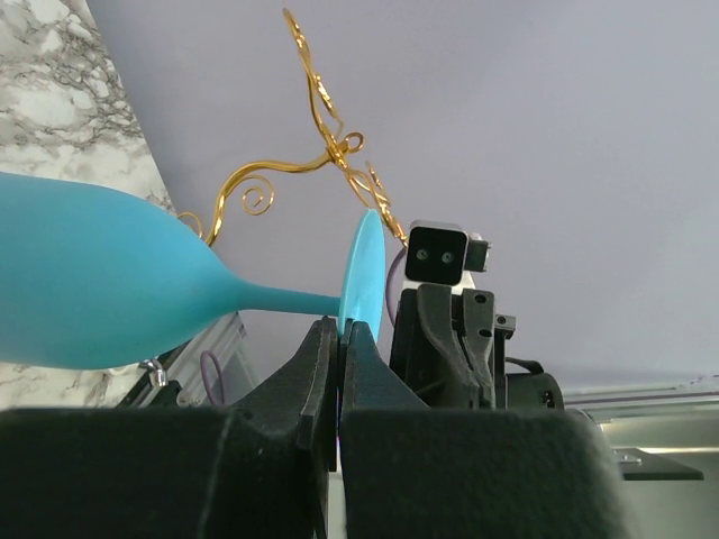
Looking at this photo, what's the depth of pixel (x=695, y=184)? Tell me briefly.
Relative to the camera, pixel (x=695, y=184) sits at a depth of 0.579 metres.
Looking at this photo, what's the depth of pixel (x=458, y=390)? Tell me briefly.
Relative to the camera, pixel (x=458, y=390) sits at a depth of 0.192 metres.
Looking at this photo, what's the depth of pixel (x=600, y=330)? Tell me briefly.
Relative to the camera, pixel (x=600, y=330) sits at a depth of 0.714 metres.
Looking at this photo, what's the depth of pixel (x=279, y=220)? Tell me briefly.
Relative to the camera, pixel (x=279, y=220) sits at a depth of 0.710 metres.
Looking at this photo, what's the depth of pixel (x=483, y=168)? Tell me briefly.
Relative to the camera, pixel (x=483, y=168) sits at a depth of 0.617 metres.
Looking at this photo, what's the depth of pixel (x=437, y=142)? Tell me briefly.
Relative to the camera, pixel (x=437, y=142) sits at a depth of 0.609 metres.
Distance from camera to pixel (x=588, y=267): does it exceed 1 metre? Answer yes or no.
no
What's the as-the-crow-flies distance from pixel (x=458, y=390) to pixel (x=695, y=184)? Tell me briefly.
Going straight from pixel (x=458, y=390) to pixel (x=695, y=184) covers 0.582 metres.
